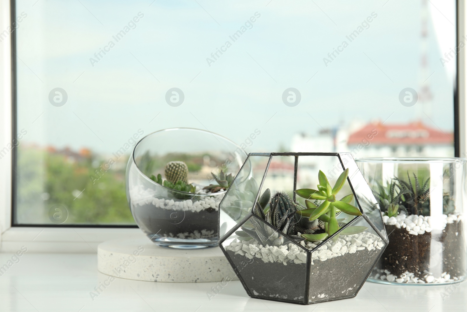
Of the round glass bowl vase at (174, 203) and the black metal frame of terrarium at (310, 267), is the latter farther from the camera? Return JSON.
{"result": false}
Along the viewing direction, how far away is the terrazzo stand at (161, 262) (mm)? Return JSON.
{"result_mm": 737}
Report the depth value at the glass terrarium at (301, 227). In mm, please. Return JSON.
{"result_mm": 666}
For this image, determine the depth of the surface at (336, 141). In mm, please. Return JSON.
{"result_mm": 962}
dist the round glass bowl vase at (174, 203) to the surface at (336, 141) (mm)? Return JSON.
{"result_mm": 323}
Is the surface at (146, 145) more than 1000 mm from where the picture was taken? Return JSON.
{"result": false}
